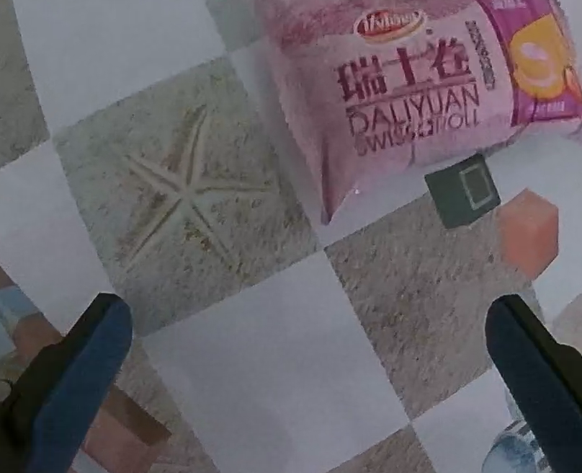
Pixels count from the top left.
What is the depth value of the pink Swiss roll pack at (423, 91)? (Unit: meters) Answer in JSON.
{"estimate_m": 0.100}
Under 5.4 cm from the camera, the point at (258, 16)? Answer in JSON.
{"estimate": false}
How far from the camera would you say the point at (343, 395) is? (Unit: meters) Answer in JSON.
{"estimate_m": 0.133}
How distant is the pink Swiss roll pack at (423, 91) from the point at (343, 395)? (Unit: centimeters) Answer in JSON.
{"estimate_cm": 9.3}
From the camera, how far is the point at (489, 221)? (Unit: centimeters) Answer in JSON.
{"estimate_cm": 13.9}
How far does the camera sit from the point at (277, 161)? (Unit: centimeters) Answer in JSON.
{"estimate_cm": 13.0}
